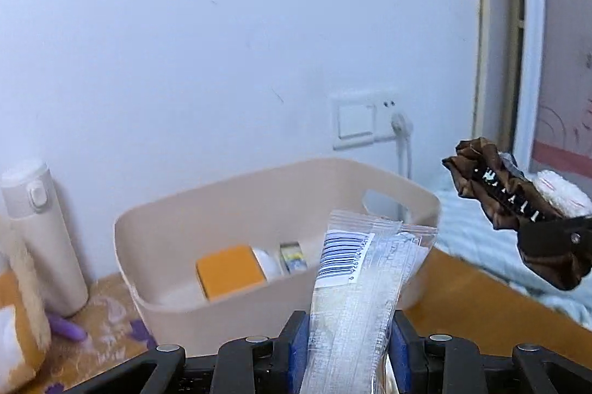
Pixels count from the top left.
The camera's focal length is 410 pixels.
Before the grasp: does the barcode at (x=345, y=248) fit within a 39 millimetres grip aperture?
yes
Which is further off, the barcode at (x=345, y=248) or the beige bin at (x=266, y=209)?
the beige bin
